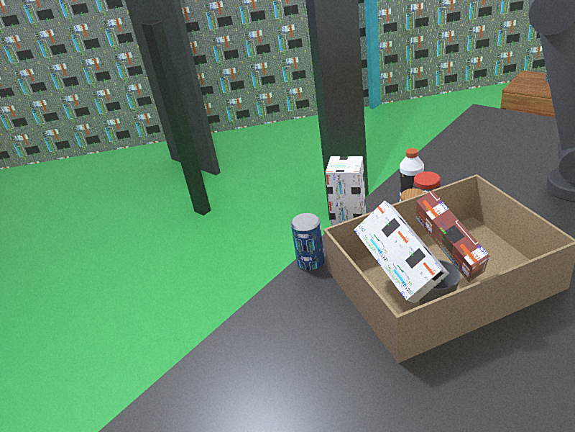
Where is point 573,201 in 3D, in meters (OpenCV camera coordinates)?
(0.705, -0.036, 1.311)

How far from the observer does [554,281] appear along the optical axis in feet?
3.45

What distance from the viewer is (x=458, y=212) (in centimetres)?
128.7

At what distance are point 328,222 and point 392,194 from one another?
145.4cm

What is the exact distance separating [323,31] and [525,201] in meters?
1.32

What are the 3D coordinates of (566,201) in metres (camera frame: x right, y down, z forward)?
(0.691, -0.036, 1.319)

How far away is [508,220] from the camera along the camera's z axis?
118.8 cm

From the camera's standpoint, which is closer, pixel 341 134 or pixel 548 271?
pixel 548 271

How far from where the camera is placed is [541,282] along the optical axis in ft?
3.40

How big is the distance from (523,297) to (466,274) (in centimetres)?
13.4

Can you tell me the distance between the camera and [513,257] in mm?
1176

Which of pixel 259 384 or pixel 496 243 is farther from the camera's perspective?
pixel 496 243

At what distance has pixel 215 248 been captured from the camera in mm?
2840

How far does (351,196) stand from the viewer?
1218 mm

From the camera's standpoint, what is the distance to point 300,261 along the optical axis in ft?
4.01

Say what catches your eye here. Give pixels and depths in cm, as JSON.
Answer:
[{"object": "can", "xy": [307, 241], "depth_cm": 118.2}, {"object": "box", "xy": [451, 236], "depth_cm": 98.0}]

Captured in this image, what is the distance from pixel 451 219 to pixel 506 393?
1.031ft

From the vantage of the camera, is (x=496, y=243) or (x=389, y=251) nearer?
(x=389, y=251)
